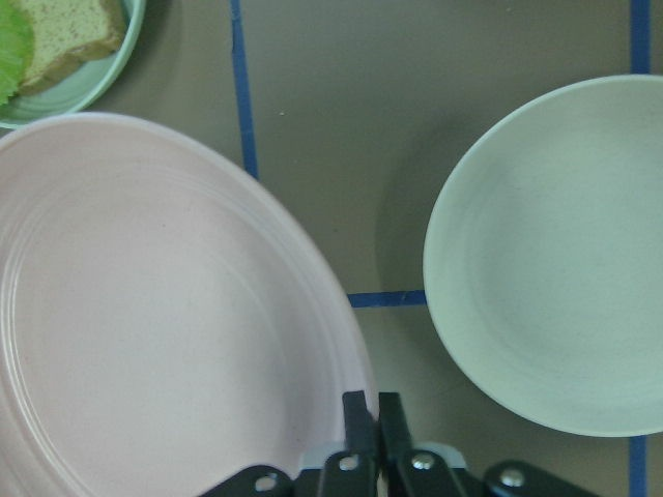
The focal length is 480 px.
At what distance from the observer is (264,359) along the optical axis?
0.190 m

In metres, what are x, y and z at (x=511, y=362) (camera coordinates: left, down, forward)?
(-0.111, 0.071, 0.302)

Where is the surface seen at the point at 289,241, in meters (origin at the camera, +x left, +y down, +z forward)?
(0.016, -0.003, 0.167)

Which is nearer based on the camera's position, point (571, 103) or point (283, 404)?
point (283, 404)

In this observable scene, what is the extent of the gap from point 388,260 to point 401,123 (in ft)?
0.289

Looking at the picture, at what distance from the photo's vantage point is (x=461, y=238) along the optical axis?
299mm

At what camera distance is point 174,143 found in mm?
160

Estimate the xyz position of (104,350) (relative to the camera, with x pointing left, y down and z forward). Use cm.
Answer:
(9.8, 4.3, 20.4)

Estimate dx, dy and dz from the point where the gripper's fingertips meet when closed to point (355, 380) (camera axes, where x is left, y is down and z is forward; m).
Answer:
(0.005, -0.013, 0.003)

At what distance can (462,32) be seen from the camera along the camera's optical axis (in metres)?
0.293

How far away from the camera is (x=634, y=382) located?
282mm

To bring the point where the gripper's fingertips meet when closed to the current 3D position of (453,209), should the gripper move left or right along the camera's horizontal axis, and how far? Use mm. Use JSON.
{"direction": "right", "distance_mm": 61}

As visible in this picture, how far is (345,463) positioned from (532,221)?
224 millimetres

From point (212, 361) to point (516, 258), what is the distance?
194 millimetres

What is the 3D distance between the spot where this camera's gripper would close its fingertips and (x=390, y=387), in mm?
171

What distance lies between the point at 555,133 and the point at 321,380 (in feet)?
0.650

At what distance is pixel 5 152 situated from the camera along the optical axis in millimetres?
170

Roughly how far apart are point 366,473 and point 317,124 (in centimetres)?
24.8

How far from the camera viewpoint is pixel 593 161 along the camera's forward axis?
0.909 ft

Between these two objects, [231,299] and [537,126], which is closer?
[231,299]

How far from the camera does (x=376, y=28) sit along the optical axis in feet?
0.994

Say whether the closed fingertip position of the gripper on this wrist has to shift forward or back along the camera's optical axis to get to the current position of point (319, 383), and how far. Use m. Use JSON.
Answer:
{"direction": "forward", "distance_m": 0.019}

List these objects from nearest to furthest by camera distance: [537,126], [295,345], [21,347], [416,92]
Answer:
[295,345] → [21,347] → [537,126] → [416,92]

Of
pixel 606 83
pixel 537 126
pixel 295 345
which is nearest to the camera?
pixel 295 345

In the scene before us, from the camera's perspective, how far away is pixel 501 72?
0.953 feet

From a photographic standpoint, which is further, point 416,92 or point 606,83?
point 416,92

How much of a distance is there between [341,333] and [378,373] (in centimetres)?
17.0
